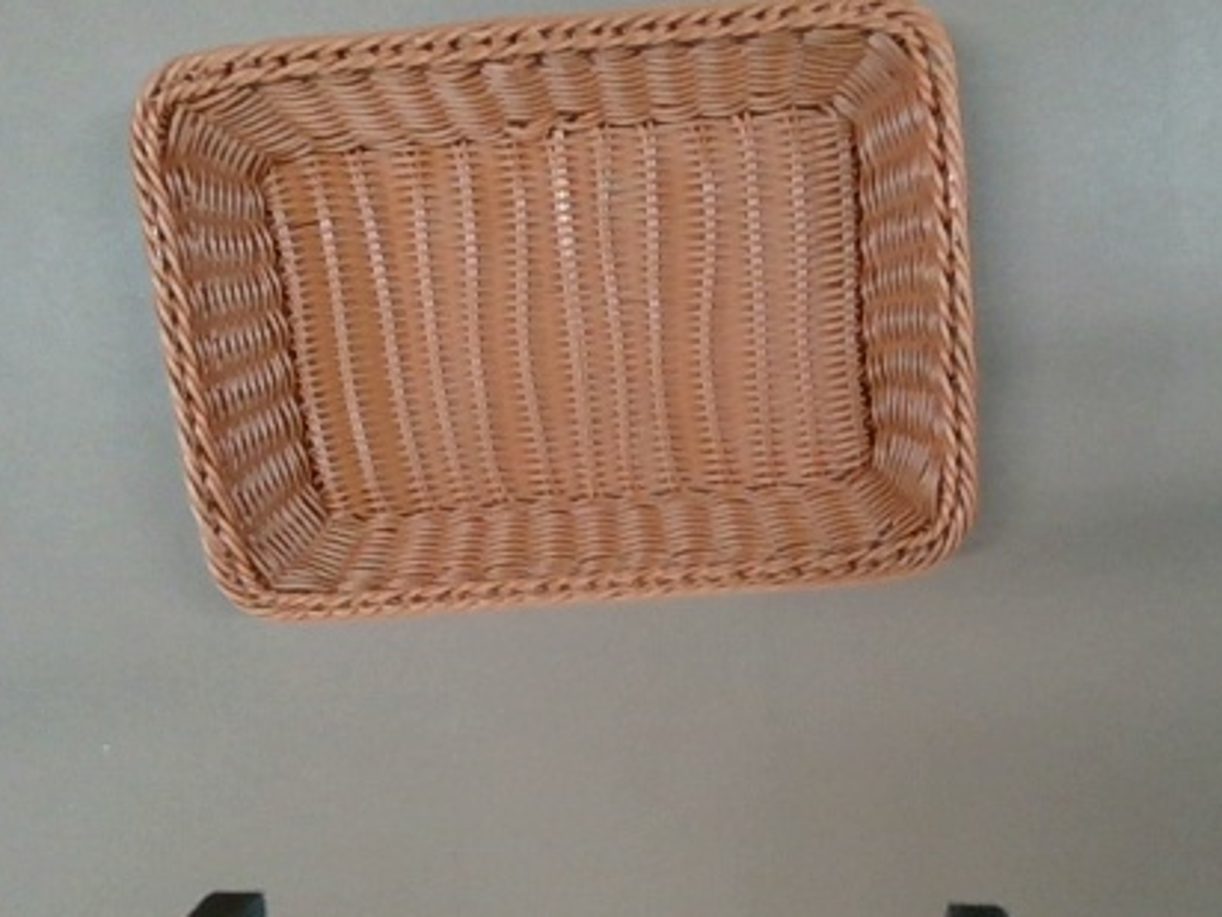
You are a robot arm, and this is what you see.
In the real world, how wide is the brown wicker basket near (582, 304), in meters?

0.242 m

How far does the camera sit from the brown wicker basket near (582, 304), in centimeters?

54.5 cm

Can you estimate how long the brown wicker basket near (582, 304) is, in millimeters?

343 mm

